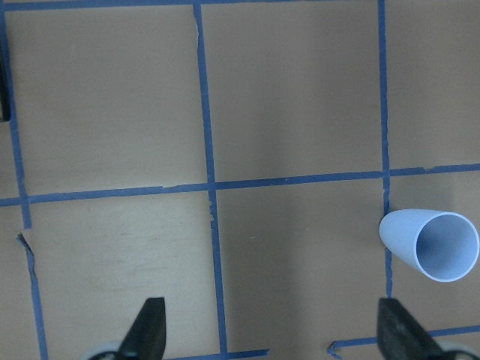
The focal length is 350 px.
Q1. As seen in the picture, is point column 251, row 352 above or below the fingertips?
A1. below

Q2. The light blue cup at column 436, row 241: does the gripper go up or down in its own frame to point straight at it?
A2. down

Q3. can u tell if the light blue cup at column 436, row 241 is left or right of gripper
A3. right

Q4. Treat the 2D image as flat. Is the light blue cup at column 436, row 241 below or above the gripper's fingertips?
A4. above

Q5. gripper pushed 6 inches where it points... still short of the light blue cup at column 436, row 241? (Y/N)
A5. Y

